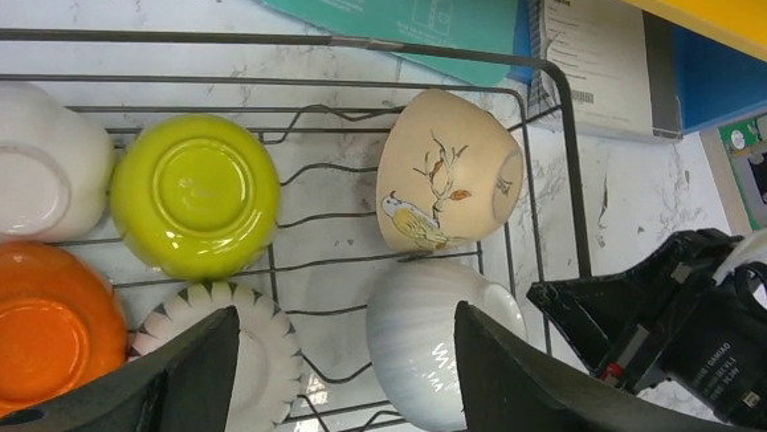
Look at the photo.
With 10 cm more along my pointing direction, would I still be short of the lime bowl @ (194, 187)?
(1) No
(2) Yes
2
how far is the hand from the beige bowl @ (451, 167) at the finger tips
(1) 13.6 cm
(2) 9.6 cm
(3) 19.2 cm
3
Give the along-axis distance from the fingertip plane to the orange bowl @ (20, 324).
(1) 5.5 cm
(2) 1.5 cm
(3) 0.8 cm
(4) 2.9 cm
1
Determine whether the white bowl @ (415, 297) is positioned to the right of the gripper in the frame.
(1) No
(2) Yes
2
